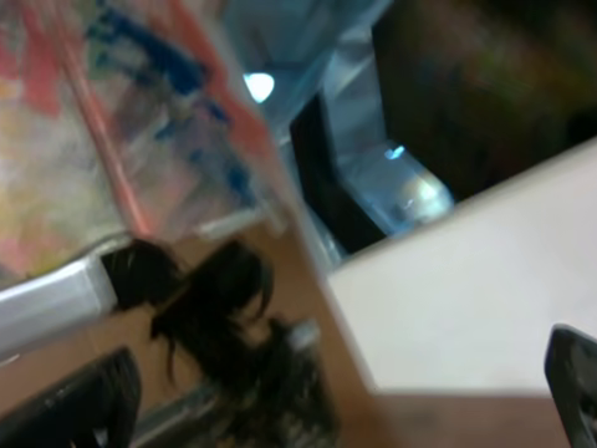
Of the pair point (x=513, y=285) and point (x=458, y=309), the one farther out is point (x=458, y=309).
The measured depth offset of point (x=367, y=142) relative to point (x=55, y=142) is 15.7 cm.
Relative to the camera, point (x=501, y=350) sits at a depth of 74.7 cm.
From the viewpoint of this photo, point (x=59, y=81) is 91.3 cm away.
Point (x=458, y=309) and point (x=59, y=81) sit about 98.2 cm from each other.
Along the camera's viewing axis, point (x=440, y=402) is 86.5 cm out.
